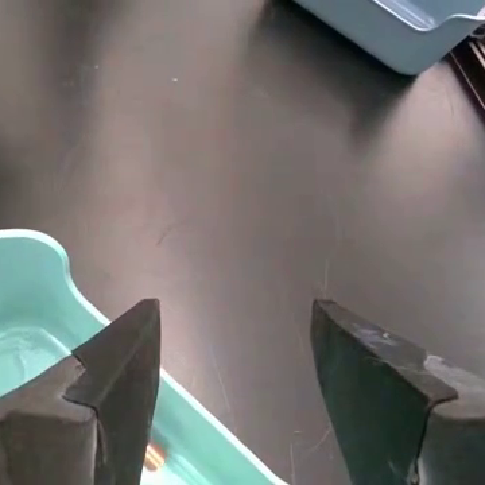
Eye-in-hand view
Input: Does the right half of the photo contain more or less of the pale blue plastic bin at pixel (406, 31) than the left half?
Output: More.
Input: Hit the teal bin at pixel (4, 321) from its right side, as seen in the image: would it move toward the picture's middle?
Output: No.
